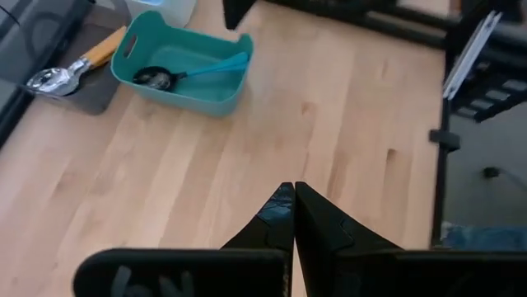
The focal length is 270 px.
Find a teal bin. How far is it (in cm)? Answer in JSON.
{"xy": [176, 49], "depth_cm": 50.8}
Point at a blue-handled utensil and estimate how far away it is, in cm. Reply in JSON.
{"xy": [154, 77], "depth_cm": 46.3}
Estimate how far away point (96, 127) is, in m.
0.458
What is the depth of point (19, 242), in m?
0.395
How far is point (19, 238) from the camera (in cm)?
39.7
